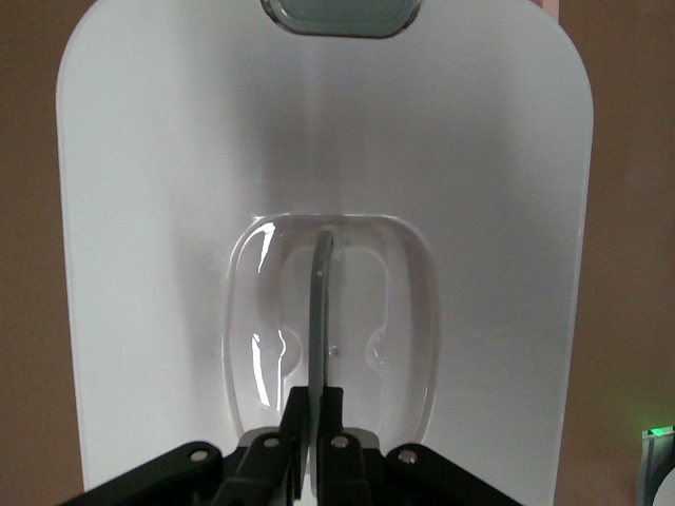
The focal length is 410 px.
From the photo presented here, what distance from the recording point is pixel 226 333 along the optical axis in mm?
193

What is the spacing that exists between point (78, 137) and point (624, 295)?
549 mm

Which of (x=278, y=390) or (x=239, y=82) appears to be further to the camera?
(x=278, y=390)

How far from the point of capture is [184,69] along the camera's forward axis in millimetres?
171

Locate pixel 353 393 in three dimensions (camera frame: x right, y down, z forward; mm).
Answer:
(6, 66, 198)

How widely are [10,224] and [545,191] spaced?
0.413 m

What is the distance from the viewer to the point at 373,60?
6.91 inches

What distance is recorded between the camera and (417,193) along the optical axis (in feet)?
0.622

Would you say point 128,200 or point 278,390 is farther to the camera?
point 278,390

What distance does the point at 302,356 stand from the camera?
0.195 metres

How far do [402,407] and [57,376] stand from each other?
0.347 m

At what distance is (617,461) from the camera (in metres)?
0.523

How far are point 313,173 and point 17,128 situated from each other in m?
0.307

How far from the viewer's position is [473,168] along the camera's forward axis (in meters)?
0.188

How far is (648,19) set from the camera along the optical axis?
425 millimetres

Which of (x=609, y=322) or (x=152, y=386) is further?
(x=609, y=322)

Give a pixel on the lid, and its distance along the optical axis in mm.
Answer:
[149, 211], 179 mm

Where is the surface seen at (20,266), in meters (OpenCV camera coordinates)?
(-0.282, 0.008, 0.357)
